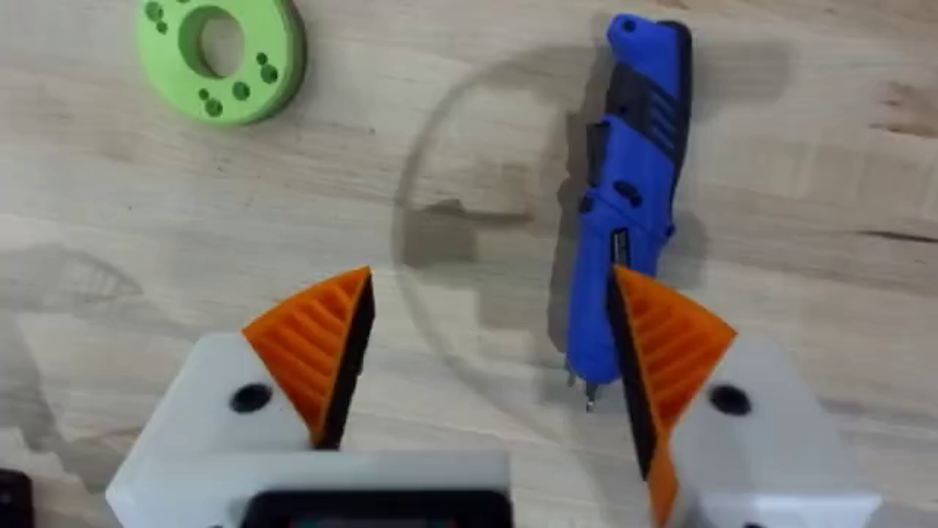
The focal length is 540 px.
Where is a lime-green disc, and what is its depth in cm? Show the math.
Pixel: (236, 100)
Endpoints: (142, 62), (304, 62)
Size in the image = 304 - 142 = 162 px
Actual size ≈ 8.9 cm
Depth = focal length × actual size / size in the image = 540 × 8.9 / 162 = 29.7 cm
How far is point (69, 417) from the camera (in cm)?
38.4
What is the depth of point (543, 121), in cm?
31.8
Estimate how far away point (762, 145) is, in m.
0.316
